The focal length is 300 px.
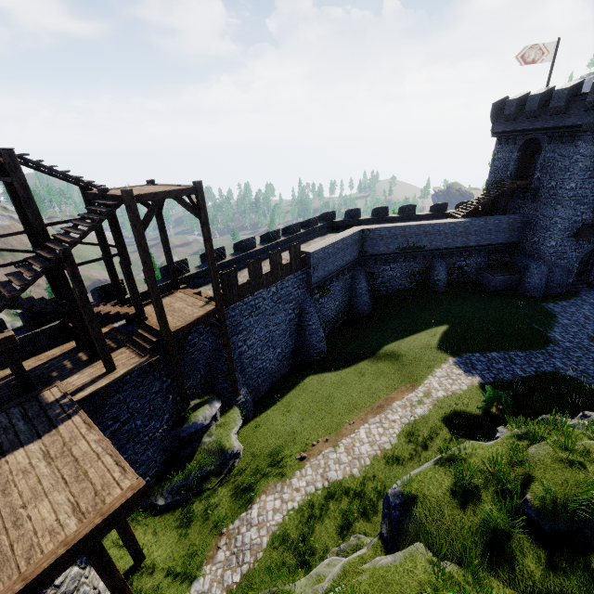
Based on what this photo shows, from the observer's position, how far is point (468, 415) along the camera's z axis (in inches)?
628

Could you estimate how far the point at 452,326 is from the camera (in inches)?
953

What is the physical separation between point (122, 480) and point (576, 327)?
30365 mm

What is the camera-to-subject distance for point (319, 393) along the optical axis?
20297mm

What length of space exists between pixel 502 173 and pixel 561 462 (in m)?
32.6

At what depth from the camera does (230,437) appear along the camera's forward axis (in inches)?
611

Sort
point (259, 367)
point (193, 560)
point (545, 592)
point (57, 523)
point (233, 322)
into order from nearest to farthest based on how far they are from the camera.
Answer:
1. point (545, 592)
2. point (57, 523)
3. point (193, 560)
4. point (233, 322)
5. point (259, 367)

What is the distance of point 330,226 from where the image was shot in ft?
101

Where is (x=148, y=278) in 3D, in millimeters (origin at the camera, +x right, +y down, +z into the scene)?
(-5901, -717, 11766)

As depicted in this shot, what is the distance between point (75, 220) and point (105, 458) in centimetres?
839

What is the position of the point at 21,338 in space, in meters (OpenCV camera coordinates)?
(-11.87, 1.78, 12.81)

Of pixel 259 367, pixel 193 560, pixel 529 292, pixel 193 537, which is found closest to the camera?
pixel 193 560

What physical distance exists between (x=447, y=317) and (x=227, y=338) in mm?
19239

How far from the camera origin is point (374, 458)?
14008mm

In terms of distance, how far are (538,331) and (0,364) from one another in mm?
32394

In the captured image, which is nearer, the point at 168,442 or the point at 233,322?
the point at 168,442

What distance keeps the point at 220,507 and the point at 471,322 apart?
2219 centimetres

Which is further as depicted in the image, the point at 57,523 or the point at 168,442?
the point at 168,442

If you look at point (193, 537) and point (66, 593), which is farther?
point (193, 537)

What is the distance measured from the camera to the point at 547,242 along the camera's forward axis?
2719 cm

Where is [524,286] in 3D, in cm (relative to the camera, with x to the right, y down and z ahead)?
(2192, -103, 2858)

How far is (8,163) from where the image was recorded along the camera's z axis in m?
9.44

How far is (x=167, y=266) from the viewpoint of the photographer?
16703mm
